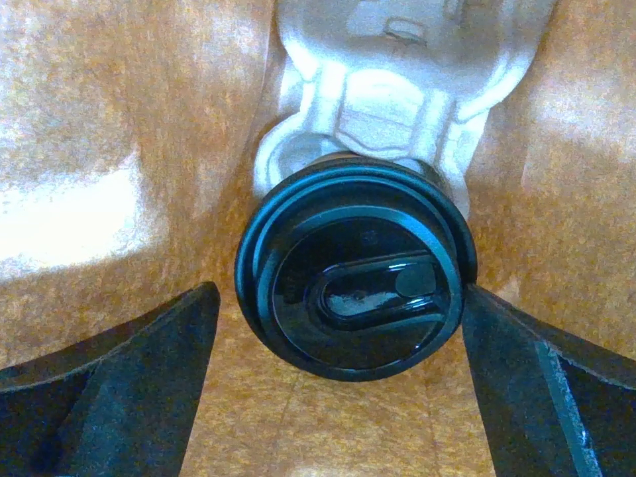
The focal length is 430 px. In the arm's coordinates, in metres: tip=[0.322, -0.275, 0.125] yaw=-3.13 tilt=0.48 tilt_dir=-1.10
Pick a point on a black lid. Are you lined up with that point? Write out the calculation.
Black lid: at (358, 262)
Where the gripper would land: (339, 297)
Offset right in the picture ≈ 0.007 m
Offset up in the picture ≈ 0.015 m
Picture right, in the arm's axes = (cos(yaw), sin(yaw)) = (cos(-3.13), sin(-3.13)) = (-1.000, -0.012)
Picture up, in the arm's axes = (-sin(yaw), cos(yaw)) = (0.012, -1.000)
Move = offset right · picture right + offset up · picture up = 0.007 · (-1.000, -0.012) + 0.015 · (0.012, -1.000) = (-0.007, -0.015) m
New position = tip + move = (0.322, -0.275) + (-0.007, -0.015) = (0.315, -0.290) m
Length of the move = √((-0.007)² + (-0.015)²) = 0.017 m
Lined up (within 0.02 m)? 0.017 < 0.02, so yes
